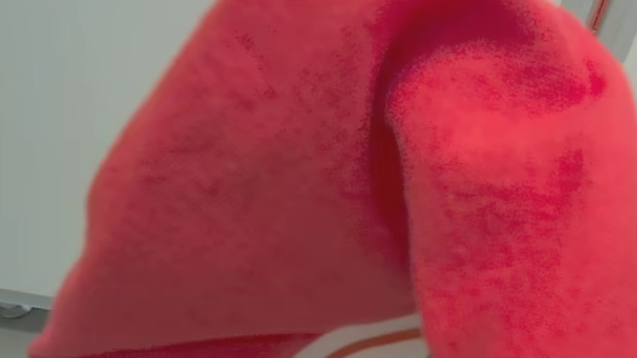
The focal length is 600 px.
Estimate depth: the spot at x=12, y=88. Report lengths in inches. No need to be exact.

27

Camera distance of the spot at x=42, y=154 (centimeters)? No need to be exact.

71

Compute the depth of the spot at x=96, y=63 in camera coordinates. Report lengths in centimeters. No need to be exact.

66

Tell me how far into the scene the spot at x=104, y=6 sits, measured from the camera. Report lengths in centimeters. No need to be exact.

63

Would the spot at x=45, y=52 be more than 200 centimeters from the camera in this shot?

No

